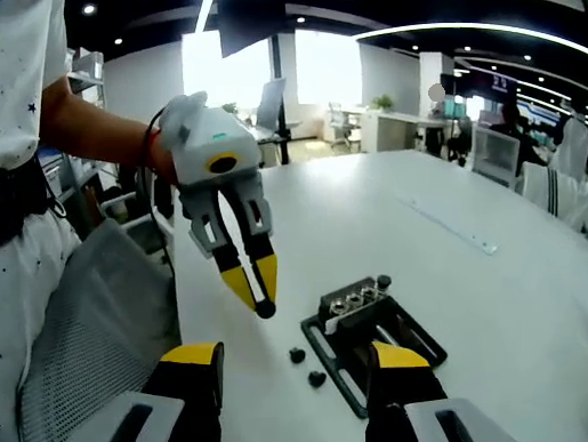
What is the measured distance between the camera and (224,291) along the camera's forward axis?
1.190 feet

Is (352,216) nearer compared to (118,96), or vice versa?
(352,216)

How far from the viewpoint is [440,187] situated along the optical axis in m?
0.711

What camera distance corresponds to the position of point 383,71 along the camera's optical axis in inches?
173.08

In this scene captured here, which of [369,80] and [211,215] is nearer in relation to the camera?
[211,215]

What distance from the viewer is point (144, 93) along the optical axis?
3328mm

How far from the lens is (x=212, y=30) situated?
3222 millimetres

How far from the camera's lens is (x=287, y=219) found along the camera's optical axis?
0.558 metres

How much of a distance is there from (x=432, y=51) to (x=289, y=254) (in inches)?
224.35

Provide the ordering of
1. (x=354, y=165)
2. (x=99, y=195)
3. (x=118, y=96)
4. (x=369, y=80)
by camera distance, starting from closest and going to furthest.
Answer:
(x=354, y=165), (x=99, y=195), (x=118, y=96), (x=369, y=80)

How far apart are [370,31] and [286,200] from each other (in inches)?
206.79

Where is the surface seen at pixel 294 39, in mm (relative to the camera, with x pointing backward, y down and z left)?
(-3724, -3503, -22)

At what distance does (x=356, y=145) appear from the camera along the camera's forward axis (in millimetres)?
4292

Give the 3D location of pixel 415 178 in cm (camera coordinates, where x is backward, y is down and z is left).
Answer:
(-78.4, -15.3, -43.2)

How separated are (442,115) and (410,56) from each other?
2.789 meters

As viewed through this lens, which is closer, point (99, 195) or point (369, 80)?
point (99, 195)

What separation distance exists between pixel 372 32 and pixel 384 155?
15.030 ft

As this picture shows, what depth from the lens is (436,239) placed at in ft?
1.509

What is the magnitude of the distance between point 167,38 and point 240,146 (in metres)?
4.876

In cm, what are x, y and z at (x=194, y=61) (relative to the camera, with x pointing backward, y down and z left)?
(-341.8, -290.6, 176.0)

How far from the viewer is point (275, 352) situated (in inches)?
10.56

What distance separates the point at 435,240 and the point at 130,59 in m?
5.059

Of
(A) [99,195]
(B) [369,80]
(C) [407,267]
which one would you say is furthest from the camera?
(B) [369,80]
